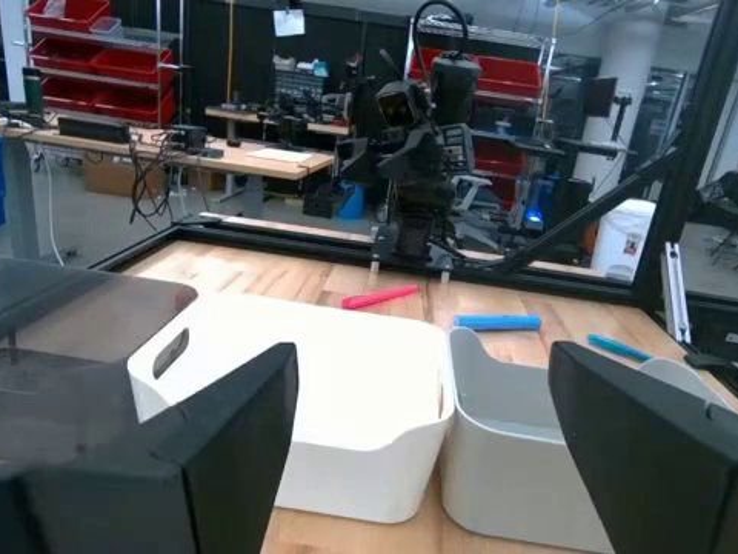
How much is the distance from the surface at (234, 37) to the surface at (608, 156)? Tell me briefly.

Between the surface at (234, 37) and the surface at (608, 156), the distance is 276.4 centimeters.

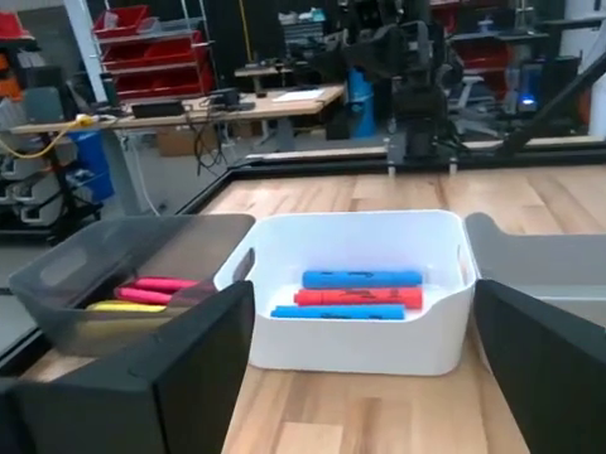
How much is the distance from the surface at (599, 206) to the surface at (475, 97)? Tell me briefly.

Between the surface at (599, 206) and the surface at (475, 97), the distance is 346.4 centimeters.

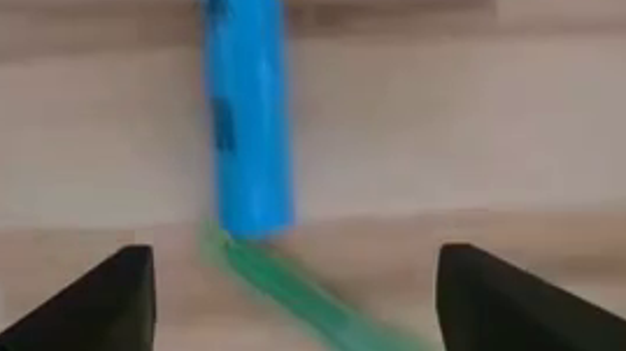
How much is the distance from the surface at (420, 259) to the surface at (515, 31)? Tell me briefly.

Between the surface at (420, 259) and the surface at (515, 31), the distance is 5.9 centimeters.

